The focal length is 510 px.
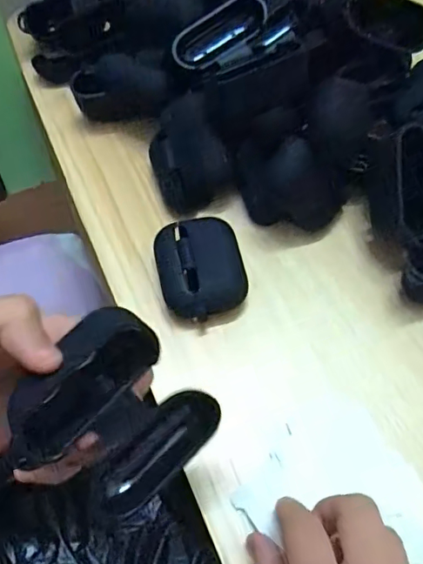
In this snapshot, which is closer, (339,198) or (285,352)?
(285,352)

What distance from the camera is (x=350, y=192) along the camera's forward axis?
35.5 cm

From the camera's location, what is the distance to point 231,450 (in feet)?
0.918

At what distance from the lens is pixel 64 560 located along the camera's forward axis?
0.303 metres

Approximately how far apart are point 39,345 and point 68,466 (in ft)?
0.210

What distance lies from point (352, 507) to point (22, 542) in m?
0.208

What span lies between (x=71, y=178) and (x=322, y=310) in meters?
0.204

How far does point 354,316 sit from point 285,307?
0.142ft

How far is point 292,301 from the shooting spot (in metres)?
0.328

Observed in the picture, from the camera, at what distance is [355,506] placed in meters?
0.218

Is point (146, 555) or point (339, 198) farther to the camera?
point (339, 198)

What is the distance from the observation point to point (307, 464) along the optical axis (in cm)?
27.5

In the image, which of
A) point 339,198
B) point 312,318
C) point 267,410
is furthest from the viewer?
point 339,198

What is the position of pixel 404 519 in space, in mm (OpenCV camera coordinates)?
(96, 119, 257)

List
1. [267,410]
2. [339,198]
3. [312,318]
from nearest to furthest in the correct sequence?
1. [267,410]
2. [312,318]
3. [339,198]

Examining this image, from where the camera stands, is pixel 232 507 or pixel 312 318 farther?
pixel 312 318

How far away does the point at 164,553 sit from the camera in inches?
12.30

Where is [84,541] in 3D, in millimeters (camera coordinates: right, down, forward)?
(-79, 163, 309)

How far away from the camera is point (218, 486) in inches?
10.67

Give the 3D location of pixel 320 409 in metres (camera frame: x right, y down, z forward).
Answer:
(0.062, 0.073, 0.293)

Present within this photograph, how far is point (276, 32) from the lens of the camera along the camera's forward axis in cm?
34.3

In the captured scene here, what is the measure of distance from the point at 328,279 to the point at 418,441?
11.0 cm
